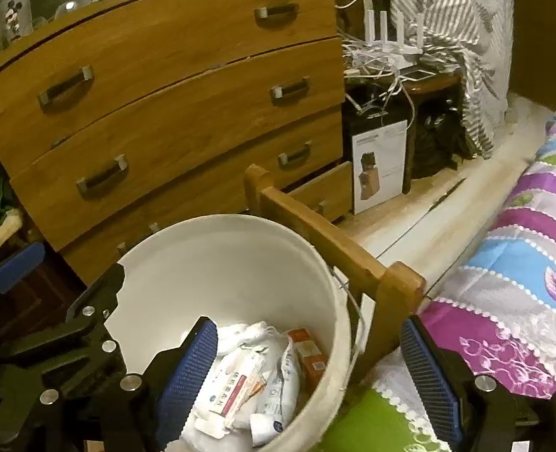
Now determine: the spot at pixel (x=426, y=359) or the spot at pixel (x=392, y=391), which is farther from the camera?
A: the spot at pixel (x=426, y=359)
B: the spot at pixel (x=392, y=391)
B

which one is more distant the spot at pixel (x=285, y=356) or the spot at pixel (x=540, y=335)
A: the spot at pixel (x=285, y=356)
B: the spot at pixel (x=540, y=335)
A

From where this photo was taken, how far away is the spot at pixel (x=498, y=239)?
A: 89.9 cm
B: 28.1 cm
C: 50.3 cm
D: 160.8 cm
B

